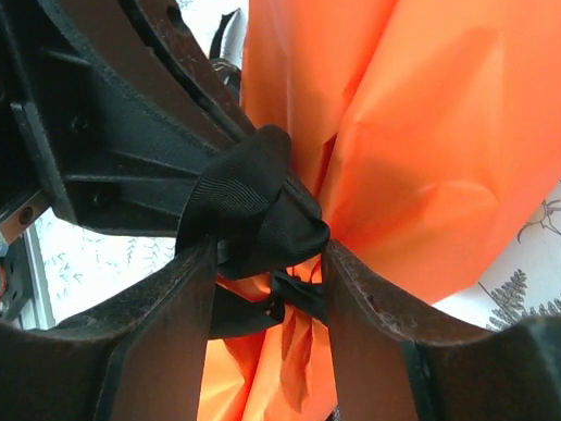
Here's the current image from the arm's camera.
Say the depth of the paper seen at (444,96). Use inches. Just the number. 5.0
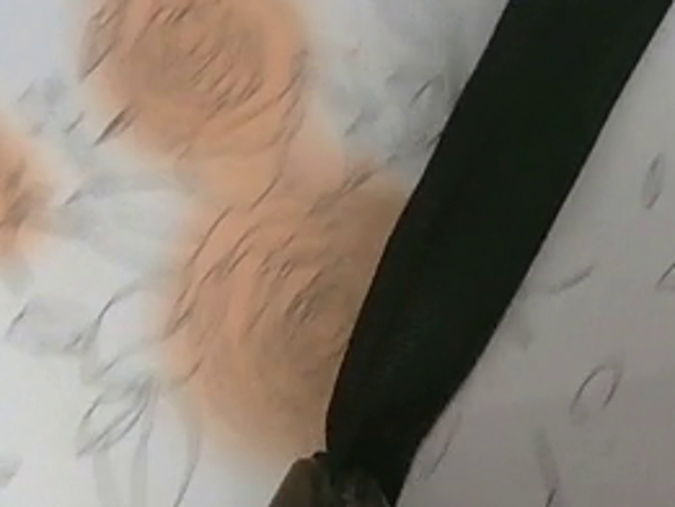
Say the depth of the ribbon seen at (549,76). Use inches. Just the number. 5.9
